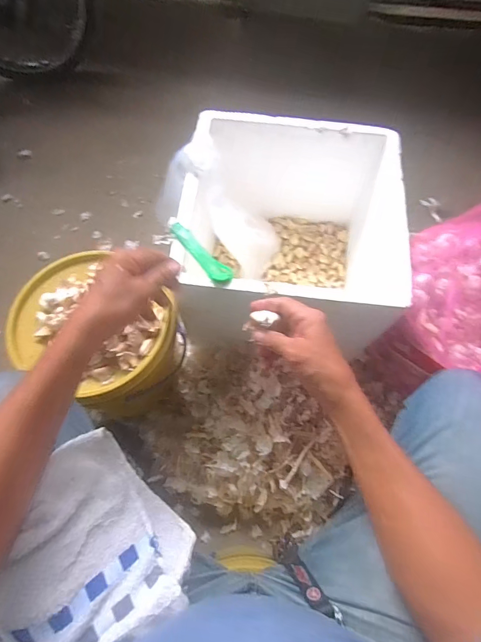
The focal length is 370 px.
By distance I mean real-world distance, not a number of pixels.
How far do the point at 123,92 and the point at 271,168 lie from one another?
93.4 centimetres

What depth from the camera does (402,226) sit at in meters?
0.65

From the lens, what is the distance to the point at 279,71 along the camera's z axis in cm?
163.7

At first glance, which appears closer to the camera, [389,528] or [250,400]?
[389,528]

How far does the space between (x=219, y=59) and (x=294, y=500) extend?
1.60m

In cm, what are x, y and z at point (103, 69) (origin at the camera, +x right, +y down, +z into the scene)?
(-50.0, -91.6, 134.6)

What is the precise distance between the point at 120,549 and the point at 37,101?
149.0 cm

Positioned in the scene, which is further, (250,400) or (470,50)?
(470,50)

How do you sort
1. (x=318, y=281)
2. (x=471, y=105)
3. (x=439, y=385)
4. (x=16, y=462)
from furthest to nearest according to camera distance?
(x=471, y=105), (x=318, y=281), (x=439, y=385), (x=16, y=462)

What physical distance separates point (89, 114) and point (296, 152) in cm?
93.2

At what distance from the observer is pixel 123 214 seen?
1.10 metres

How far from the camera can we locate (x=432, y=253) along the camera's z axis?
684 mm

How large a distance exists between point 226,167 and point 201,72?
97.7 centimetres

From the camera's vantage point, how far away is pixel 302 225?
95.7 cm

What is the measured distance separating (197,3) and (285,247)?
1.08 meters

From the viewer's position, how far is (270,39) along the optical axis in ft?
5.04

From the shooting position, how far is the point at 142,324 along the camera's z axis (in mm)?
617

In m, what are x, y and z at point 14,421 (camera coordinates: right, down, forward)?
(-0.201, 0.090, 0.329)

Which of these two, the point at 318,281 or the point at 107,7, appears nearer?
the point at 318,281

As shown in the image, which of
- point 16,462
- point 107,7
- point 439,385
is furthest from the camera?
point 107,7

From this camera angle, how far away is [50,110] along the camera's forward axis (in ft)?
4.27

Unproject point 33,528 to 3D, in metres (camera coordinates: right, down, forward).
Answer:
(-0.201, 0.201, 0.358)

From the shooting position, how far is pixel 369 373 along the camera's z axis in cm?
89.6
